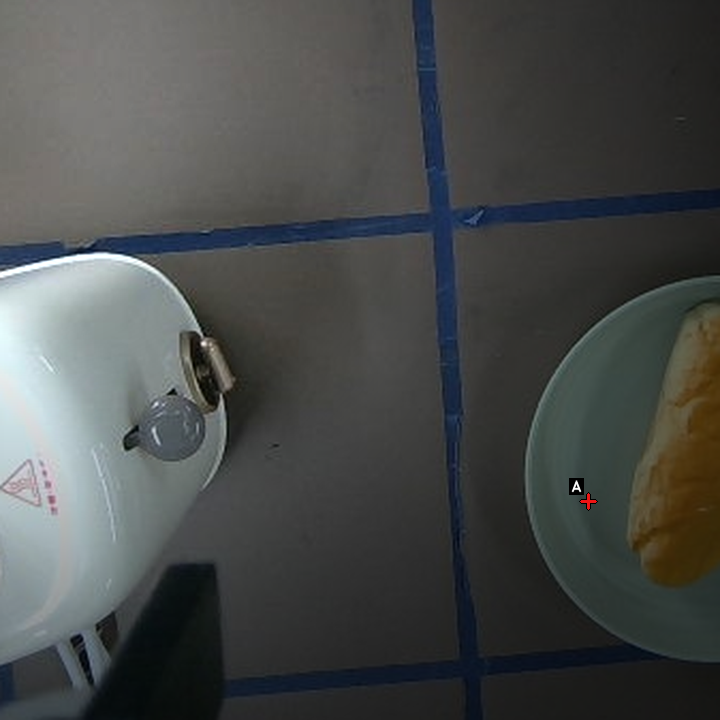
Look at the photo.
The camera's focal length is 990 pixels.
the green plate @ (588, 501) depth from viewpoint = 51.5 cm
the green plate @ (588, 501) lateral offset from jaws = 6.4 cm to the right
